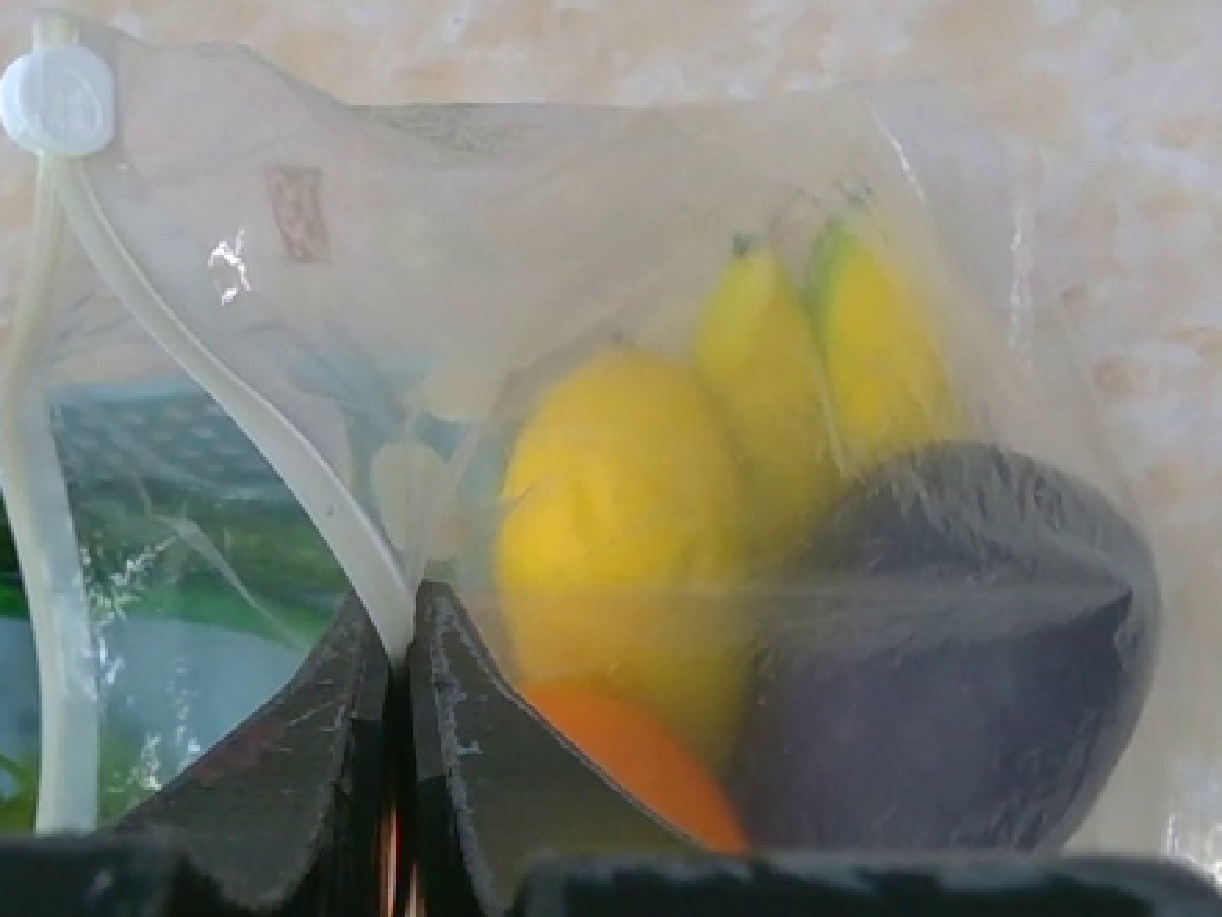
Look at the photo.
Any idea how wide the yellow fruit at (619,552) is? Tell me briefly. About 0.056 metres, judging by the image.
